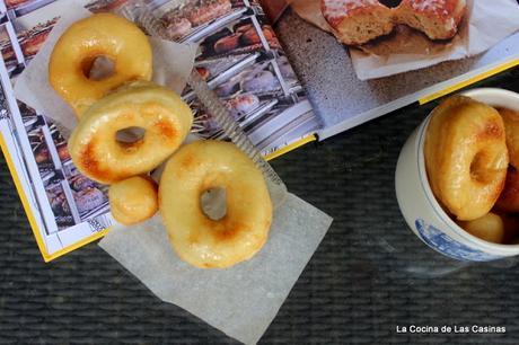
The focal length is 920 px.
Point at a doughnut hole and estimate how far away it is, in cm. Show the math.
Location: (133, 200)
Edges: (112, 213), (156, 185)
Size in the image = √((156 − 112)² + (213 − 185)²) = 52 px
Physical size ≈ 3.4 cm
Depth = focal length × physical size ÷ size in the image = 920 × 3.4 ÷ 52 = 60.2 cm
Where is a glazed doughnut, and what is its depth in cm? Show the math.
Location: (239, 204)
Edges: (196, 141), (231, 265)
Size in the image = √((231 − 196)² + (265 − 141)²) = 129 px
Physical size ≈ 8.3 cm
Depth = focal length × physical size ÷ size in the image = 920 × 8.3 ÷ 129 = 59.2 cm
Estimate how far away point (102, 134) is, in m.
0.584
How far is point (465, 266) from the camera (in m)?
0.647
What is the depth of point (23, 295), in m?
0.625
